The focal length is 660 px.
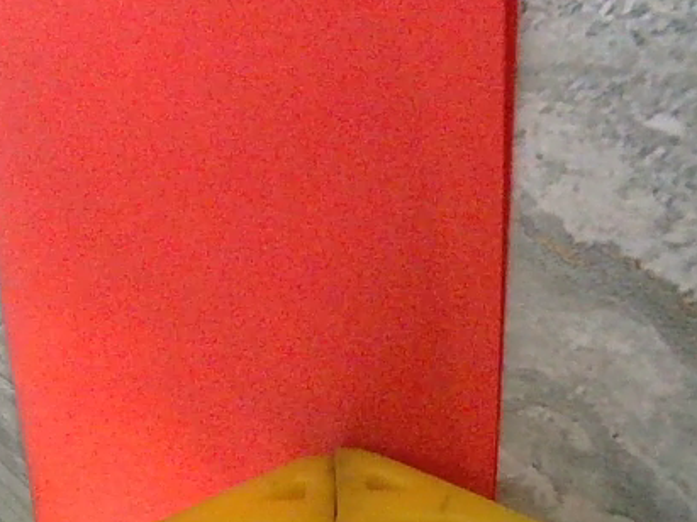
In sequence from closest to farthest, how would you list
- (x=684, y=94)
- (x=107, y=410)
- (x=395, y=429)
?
(x=684, y=94), (x=395, y=429), (x=107, y=410)

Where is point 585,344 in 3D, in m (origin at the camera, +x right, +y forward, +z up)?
(0.027, 0.075, -0.009)

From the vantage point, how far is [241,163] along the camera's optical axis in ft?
0.307

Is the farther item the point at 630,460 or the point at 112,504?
the point at 112,504

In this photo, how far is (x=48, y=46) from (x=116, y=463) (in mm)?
75

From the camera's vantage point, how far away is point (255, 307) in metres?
0.098

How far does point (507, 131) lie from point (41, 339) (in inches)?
3.87

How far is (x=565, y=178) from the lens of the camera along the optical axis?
0.239 feet

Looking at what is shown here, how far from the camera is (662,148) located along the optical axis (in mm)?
67

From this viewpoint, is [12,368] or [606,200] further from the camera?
[12,368]

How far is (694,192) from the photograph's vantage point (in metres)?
0.067

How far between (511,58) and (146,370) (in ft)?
0.254

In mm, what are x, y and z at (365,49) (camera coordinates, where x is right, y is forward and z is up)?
(2, 81, 26)

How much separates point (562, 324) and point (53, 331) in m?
0.094

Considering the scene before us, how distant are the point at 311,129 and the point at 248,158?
11mm

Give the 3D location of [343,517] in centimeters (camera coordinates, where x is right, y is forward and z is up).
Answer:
(-0.1, 7.3, -2.8)

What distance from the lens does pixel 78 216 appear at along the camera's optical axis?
114mm

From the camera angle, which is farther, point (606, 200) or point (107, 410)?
point (107, 410)

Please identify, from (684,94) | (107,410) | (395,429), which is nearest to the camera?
(684,94)

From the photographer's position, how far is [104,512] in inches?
4.99

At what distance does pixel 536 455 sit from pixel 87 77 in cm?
8.8

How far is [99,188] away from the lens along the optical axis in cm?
11.0

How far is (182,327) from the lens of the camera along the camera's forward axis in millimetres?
106
